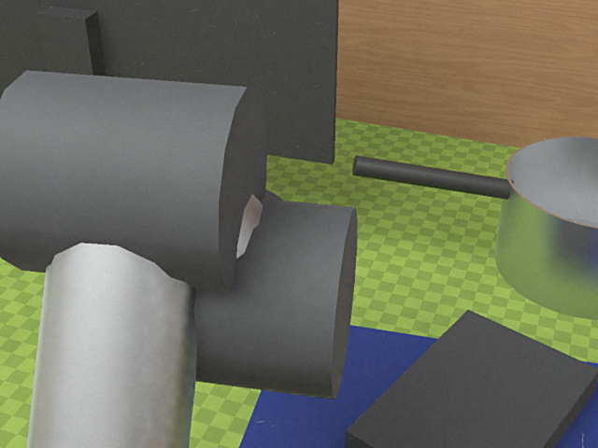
<question>What is the distance between the camera and the spot at pixel (538, 223)? [cm] Answer in JSON.</question>
<answer>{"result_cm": 83.8}</answer>
<question>Which is closest to the camera between the spot at pixel (550, 401) and the spot at pixel (230, 375)? Answer in JSON.</question>
<answer>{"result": "spot at pixel (230, 375)"}</answer>
<question>Which is closer to the camera if you compare the spot at pixel (253, 249) and the spot at pixel (538, 179)? Answer in JSON.</question>
<answer>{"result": "spot at pixel (253, 249)"}</answer>
<question>Say how far the spot at pixel (253, 249) is from the spot at pixel (538, 223). [cm] Answer in JSON.</question>
<answer>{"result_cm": 50.8}</answer>
